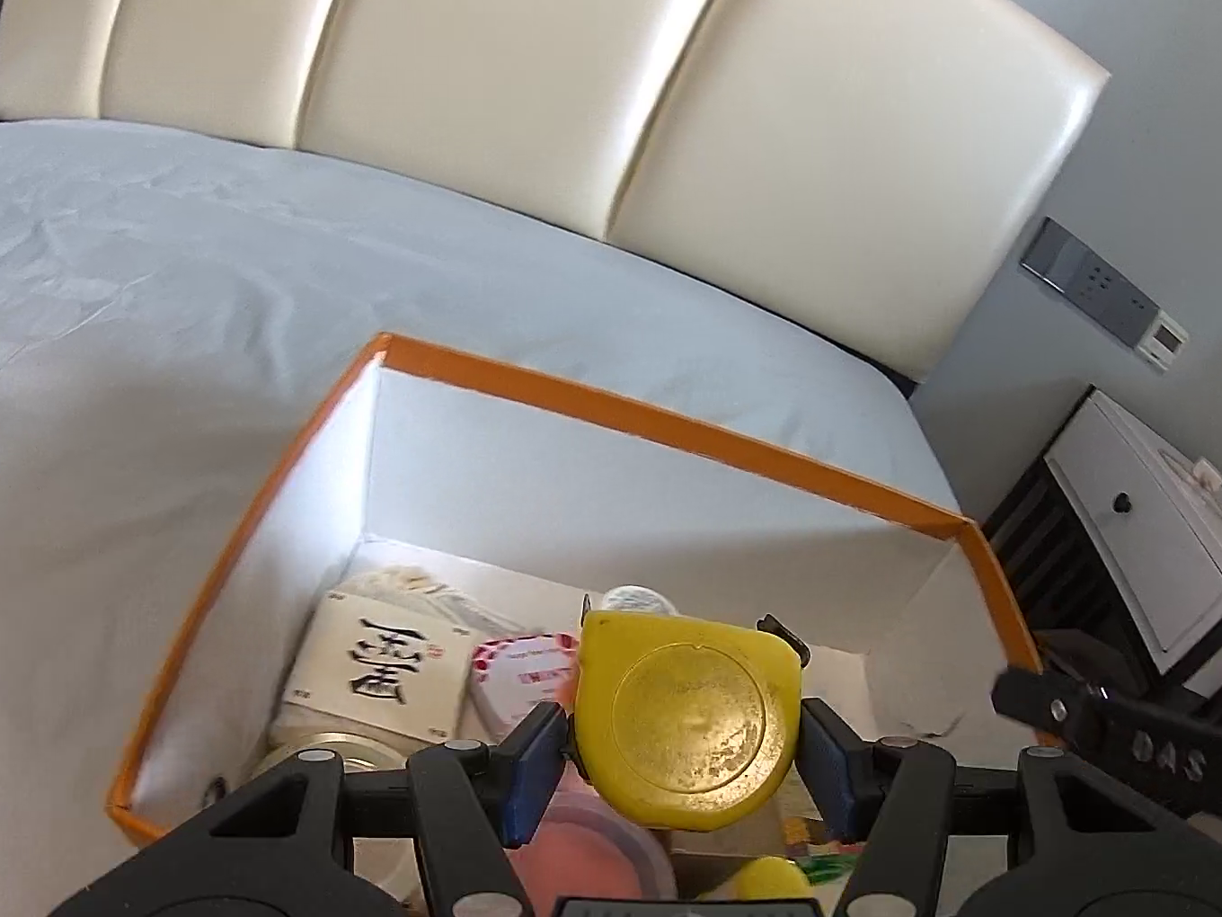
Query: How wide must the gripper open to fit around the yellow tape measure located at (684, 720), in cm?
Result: Roughly 5 cm.
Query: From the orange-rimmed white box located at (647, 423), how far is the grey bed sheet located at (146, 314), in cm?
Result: Somewhere around 42 cm.
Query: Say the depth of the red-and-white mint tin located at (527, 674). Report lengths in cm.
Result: That's 27 cm.
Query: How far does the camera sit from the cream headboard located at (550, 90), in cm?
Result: About 65 cm from the camera.
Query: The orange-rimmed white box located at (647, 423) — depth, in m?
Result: 0.28 m, roughly.
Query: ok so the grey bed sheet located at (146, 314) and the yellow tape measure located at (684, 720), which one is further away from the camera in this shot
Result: The grey bed sheet, I'd say.
